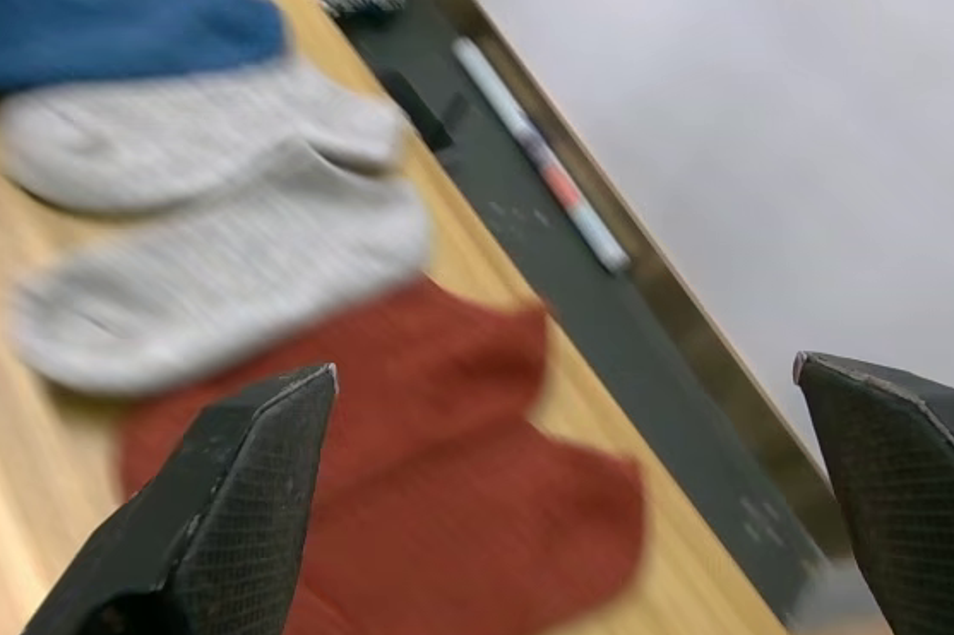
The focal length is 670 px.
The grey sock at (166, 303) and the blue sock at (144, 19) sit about 0.20 meters from each other.
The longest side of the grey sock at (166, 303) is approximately 0.20 meters.
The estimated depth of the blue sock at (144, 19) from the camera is 0.38 meters.
